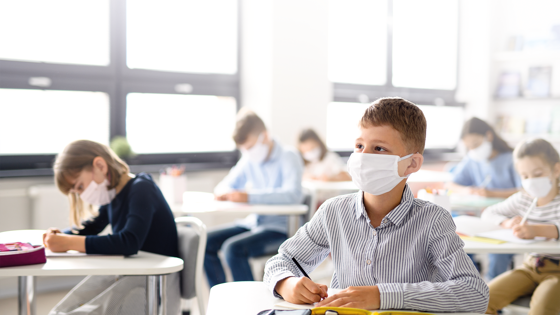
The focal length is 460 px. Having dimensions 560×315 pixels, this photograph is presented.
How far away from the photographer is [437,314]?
42.2 inches

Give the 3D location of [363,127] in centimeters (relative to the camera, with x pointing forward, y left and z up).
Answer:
(122, -22, 8)

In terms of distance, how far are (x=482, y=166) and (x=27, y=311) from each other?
2.99 metres

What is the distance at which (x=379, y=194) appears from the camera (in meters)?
1.24

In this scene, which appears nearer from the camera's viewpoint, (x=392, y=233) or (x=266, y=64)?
(x=392, y=233)

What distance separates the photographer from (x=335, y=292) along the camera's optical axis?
1.15 metres

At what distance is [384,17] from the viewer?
5.64m

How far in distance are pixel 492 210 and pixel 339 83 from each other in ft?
10.5

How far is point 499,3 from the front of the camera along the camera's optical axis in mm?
5852

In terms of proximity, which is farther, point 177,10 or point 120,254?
point 177,10

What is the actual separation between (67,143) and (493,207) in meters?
1.97

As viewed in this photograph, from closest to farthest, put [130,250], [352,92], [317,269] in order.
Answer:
[130,250] → [317,269] → [352,92]

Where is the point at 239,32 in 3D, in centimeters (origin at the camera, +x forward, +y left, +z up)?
(460, 40, 125)

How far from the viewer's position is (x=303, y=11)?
4.49 metres

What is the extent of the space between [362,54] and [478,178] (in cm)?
250

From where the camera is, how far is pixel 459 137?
20.6 ft

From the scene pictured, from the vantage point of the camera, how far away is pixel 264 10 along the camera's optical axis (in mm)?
4344

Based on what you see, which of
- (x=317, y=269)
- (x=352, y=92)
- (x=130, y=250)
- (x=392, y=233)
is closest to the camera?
(x=392, y=233)

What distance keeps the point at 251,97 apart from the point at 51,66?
5.82ft

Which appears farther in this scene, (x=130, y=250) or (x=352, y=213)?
(x=130, y=250)

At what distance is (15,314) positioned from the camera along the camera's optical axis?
2.89m

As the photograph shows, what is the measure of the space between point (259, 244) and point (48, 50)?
2249 mm

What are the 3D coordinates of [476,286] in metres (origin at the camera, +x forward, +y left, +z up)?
(1.09, -0.46, -0.30)
